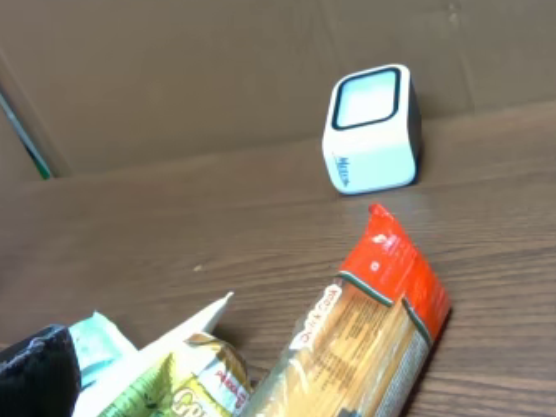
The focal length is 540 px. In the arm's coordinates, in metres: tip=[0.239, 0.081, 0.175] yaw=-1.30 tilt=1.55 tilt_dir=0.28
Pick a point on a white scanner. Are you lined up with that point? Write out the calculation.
White scanner: at (372, 130)
Going straight down, the gripper lands: below the image
Offset right in the image ≈ -0.014 m
Offset up in the image ≈ 0.415 m
Image right, in the arm's axes = (cos(yaw), sin(yaw)) = (cos(-1.30), sin(-1.30)) = (0.267, -0.964)
Image up, in the arm's axes = (-sin(yaw), cos(yaw)) = (0.964, 0.267)
Move = offset right · image right + offset up · image up = -0.014 · (0.267, -0.964) + 0.415 · (0.964, 0.267) = (0.396, 0.124) m
New position = tip + move = (0.239, 0.081) + (0.396, 0.124) = (0.635, 0.205) m
Length of the move = √(0.396² + 0.124²) = 0.415 m
Lined up (within 0.02 m)? 0.415 ≥ 0.02, so no
